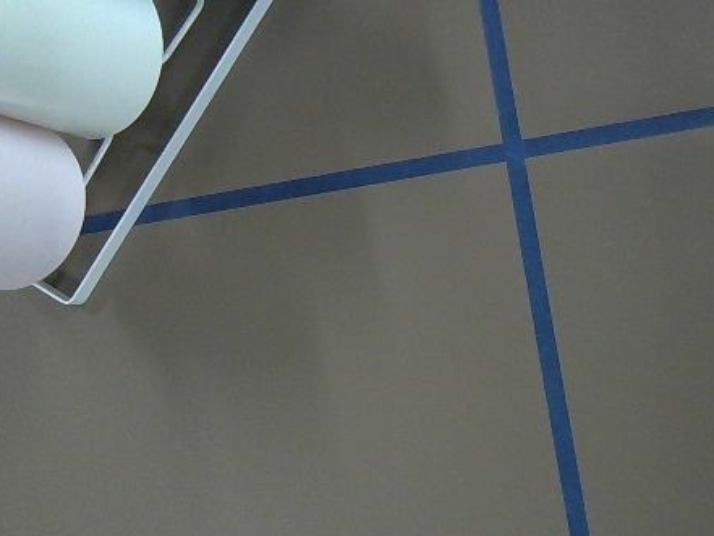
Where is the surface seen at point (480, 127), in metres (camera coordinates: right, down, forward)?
(0.066, -0.075, 0.400)

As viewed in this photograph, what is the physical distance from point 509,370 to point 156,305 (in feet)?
0.633

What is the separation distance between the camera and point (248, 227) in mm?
412

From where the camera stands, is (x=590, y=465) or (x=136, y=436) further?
(x=136, y=436)

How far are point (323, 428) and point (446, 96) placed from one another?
18.9 centimetres

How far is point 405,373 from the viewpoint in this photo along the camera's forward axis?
0.396 meters

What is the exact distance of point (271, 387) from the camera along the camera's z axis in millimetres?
404

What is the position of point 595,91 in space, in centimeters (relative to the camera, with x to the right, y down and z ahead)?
(12.6, -9.3, 39.4)

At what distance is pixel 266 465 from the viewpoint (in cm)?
40.1

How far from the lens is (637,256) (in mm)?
386

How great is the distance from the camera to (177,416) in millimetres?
409

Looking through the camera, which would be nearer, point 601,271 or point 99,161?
point 601,271

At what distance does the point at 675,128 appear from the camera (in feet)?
1.273

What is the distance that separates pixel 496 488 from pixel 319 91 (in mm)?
231

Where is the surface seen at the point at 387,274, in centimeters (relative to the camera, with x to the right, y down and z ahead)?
(1.6, 0.3, 40.1)

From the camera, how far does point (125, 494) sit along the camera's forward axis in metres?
0.409

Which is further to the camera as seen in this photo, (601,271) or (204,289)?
(204,289)

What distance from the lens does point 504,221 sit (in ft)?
1.297

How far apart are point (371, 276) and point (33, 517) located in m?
0.226

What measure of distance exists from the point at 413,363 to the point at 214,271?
11.9 cm

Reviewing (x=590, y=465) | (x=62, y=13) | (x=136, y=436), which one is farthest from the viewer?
(x=136, y=436)

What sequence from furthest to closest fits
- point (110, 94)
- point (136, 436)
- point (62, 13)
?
point (136, 436) > point (110, 94) > point (62, 13)

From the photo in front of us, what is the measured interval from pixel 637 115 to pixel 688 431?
0.166 meters
